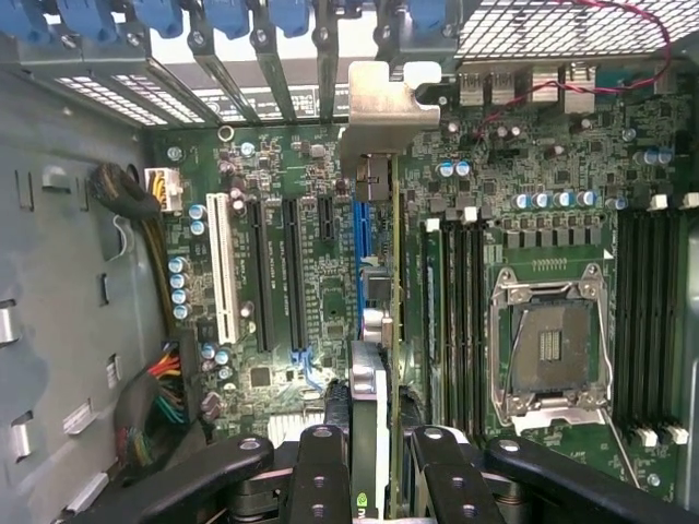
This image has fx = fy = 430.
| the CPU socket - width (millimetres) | 76 |
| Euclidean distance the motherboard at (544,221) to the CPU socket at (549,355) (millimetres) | 85 |
